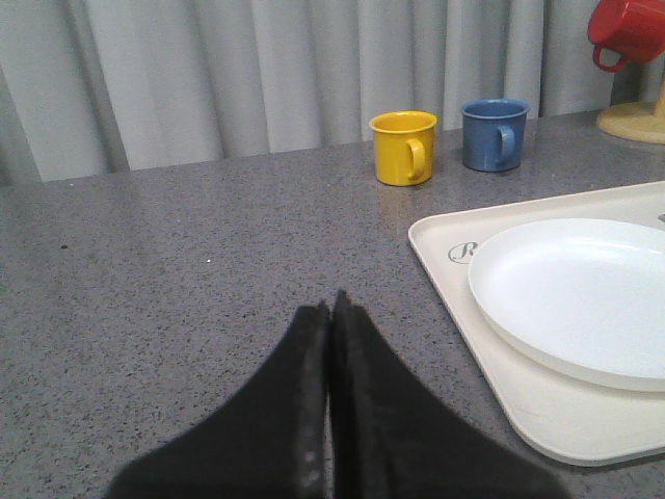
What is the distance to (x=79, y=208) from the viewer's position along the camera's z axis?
628 mm

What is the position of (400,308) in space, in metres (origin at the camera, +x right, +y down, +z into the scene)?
(0.052, 0.063, 0.393)

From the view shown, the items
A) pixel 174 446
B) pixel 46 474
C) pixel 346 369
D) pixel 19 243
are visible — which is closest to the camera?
pixel 174 446

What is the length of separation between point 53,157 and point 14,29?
167mm

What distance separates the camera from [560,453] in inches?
10.20

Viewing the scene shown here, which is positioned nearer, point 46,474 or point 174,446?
point 174,446

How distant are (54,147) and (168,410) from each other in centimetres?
52.3

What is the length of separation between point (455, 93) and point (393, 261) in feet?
1.263

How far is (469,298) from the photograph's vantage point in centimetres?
39.3

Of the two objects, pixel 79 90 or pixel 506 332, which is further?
pixel 79 90

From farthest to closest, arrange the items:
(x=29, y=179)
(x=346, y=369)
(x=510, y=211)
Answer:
1. (x=29, y=179)
2. (x=510, y=211)
3. (x=346, y=369)

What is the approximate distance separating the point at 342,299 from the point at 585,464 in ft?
0.677

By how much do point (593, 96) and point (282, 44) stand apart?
0.469m

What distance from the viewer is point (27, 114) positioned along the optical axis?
681 mm

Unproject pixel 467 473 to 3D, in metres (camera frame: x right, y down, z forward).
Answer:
(0.016, 0.029, 0.060)

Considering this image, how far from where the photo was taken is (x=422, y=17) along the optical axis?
706mm

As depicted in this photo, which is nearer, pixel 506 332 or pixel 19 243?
pixel 506 332

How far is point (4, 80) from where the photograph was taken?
2.199ft

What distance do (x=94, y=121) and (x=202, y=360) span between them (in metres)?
0.484

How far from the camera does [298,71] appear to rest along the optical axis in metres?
0.703

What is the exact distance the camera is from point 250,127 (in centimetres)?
74.3

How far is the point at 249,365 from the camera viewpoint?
35.1 centimetres

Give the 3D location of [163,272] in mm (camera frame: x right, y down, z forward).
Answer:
(-156, 43, 471)
